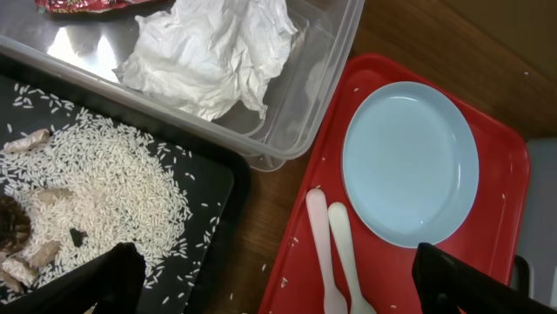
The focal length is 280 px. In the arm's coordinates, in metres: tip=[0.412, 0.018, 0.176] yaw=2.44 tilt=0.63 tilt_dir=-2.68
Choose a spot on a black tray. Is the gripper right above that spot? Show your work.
Black tray: at (221, 186)
Where the gripper would land: (224, 213)
Error right in the image: about -0.004 m
Error up in the image: about 0.026 m
Image right, in the arm's axes = (cos(yaw), sin(yaw)) = (cos(2.44), sin(2.44)) = (-0.764, 0.645)
Image up, in the arm's axes = (-sin(yaw), cos(yaw)) = (-0.645, -0.764)
Move = error right * image right + error up * image up = -0.004 * (-0.764, 0.645) + 0.026 * (-0.645, -0.764) = (-0.014, -0.022) m
Goal = tip + move = (0.412, 0.018) + (-0.014, -0.022) = (0.398, -0.004) m
Length of the move = sqrt((-0.014)^2 + (-0.022)^2) = 0.026 m
Lined up (within 0.02 m)? 0.026 >= 0.02, so no
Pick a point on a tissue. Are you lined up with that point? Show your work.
Tissue: at (207, 58)
Where the gripper would land: (224, 213)
Error right in the image: about -0.023 m
Error up in the image: about 0.131 m
Image right, in the arm's axes = (cos(yaw), sin(yaw)) = (cos(2.44), sin(2.44)) = (-0.764, 0.645)
Image up, in the arm's axes = (-sin(yaw), cos(yaw)) = (-0.645, -0.764)
Move = error right * image right + error up * image up = -0.023 * (-0.764, 0.645) + 0.131 * (-0.645, -0.764) = (-0.067, -0.115) m
Goal = tip + move = (0.412, 0.018) + (-0.067, -0.115) = (0.345, -0.097) m
Length of the move = sqrt((-0.067)^2 + (-0.115)^2) = 0.133 m
Lined up (within 0.02 m)? 0.133 >= 0.02, so no
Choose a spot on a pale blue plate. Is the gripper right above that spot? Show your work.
Pale blue plate: at (411, 170)
Where the gripper would land: (224, 213)
Error right in the image: about 0.215 m
Error up in the image: about 0.047 m
Image right, in the arm's axes = (cos(yaw), sin(yaw)) = (cos(2.44), sin(2.44)) = (-0.764, 0.645)
Image up, in the arm's axes = (-sin(yaw), cos(yaw)) = (-0.645, -0.764)
Move = error right * image right + error up * image up = 0.215 * (-0.764, 0.645) + 0.047 * (-0.645, -0.764) = (-0.195, 0.103) m
Goal = tip + move = (0.412, 0.018) + (-0.195, 0.103) = (0.217, 0.121) m
Length of the move = sqrt((-0.195)^2 + 0.103^2) = 0.221 m
Lined up (within 0.02 m)? 0.221 >= 0.02, so no
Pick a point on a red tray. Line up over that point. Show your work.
Red tray: at (482, 242)
Where the gripper would land: (224, 213)
Error right in the image: about 0.326 m
Error up in the image: about -0.042 m
Image right, in the arm's axes = (cos(yaw), sin(yaw)) = (cos(2.44), sin(2.44)) = (-0.764, 0.645)
Image up, in the arm's axes = (-sin(yaw), cos(yaw)) = (-0.645, -0.764)
Move = error right * image right + error up * image up = 0.326 * (-0.764, 0.645) + (-0.042) * (-0.645, -0.764) = (-0.222, 0.242) m
Goal = tip + move = (0.412, 0.018) + (-0.222, 0.242) = (0.190, 0.260) m
Length of the move = sqrt((-0.222)^2 + 0.242^2) = 0.328 m
Lined up before the move (within 0.02 m)? 0.328 >= 0.02, so no
